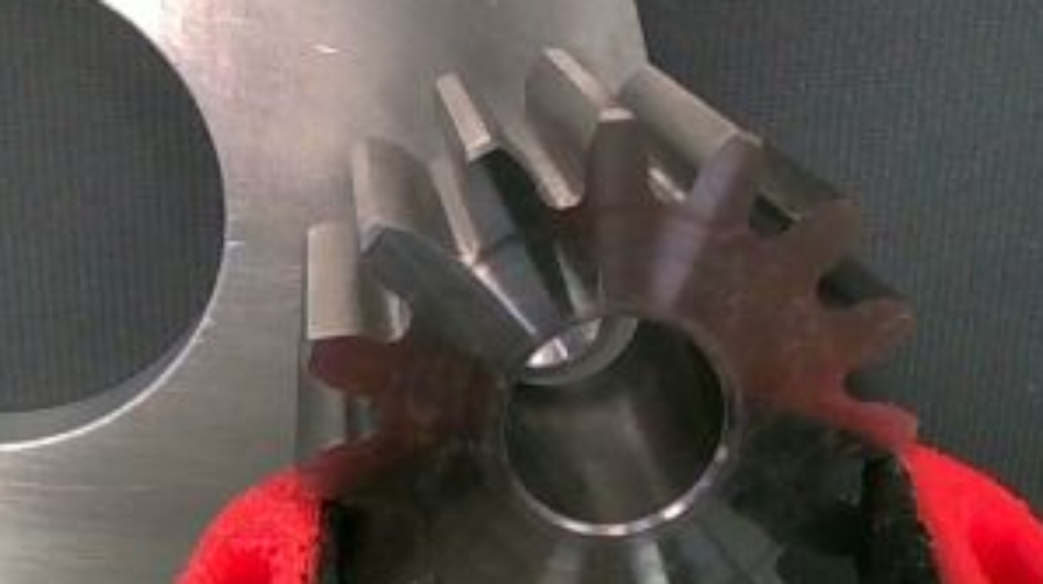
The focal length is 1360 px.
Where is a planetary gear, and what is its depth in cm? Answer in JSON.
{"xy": [589, 323], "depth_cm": 8.6}
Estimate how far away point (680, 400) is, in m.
0.089
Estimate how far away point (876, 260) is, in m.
0.145
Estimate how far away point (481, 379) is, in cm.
8.5
